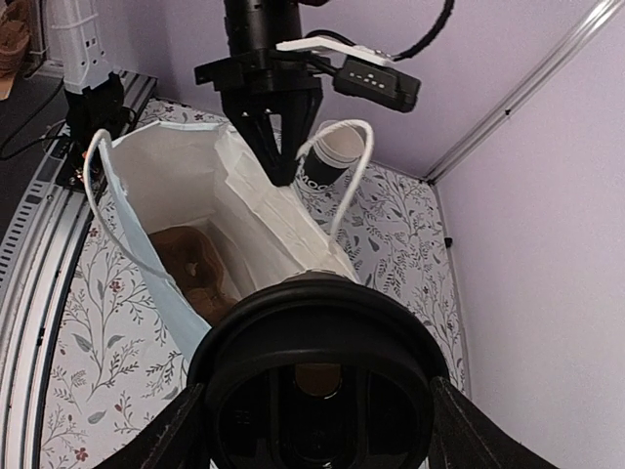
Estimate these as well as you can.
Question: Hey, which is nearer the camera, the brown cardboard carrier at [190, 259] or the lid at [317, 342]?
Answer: The lid.

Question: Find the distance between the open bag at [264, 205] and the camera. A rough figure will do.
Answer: About 288 mm.

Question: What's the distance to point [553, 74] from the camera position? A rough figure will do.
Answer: About 525 mm.

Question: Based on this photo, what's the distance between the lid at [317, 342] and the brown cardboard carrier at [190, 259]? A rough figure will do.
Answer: About 415 mm.

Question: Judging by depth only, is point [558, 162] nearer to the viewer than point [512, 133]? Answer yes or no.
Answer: Yes.

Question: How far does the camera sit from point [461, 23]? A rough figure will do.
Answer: About 498 mm.

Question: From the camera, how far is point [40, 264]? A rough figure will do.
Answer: About 364 mm.

